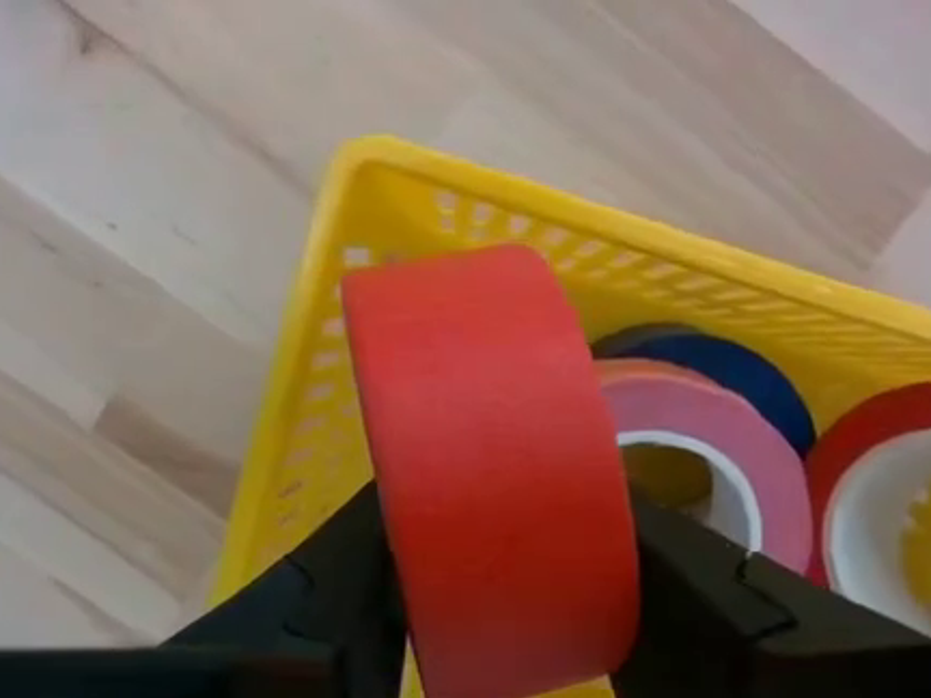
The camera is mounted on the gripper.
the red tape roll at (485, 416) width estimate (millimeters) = 24
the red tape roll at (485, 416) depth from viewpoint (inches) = 2.7
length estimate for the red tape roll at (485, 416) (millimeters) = 51
